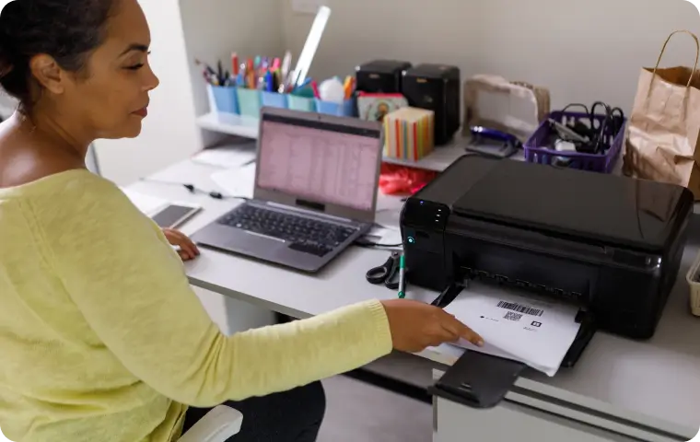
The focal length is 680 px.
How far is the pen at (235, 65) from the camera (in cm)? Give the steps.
Edge pixels: (234, 52), (235, 75)
Real size across the view ≈ 6.8 cm
Size in pixels = √((235 − 234)² + (75 − 52)²) = 23 px
Depth = focal length × real size ÷ size in pixels = 680 × 6.8 ÷ 23 = 201.0 cm
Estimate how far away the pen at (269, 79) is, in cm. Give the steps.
Edge pixels: (268, 70), (270, 91)
Real size across the view ≈ 5.8 cm
Size in pixels = √((270 − 268)² + (91 − 70)²) = 21 px
Depth = focal length × real size ÷ size in pixels = 680 × 5.8 ÷ 21 = 187.8 cm
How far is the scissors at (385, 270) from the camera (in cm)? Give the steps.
Edge pixels: (392, 251), (392, 289)
Real size across the view ≈ 7.2 cm
Size in pixels = 289 − 251 = 38 px
Depth = focal length × real size ÷ size in pixels = 680 × 7.2 ÷ 38 = 128.8 cm
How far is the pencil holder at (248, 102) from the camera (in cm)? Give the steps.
Edge pixels: (249, 88), (249, 116)
Real size across the view ≈ 7.7 cm
Size in pixels = 116 − 88 = 28 px
Depth = focal length × real size ÷ size in pixels = 680 × 7.7 ÷ 28 = 187.0 cm
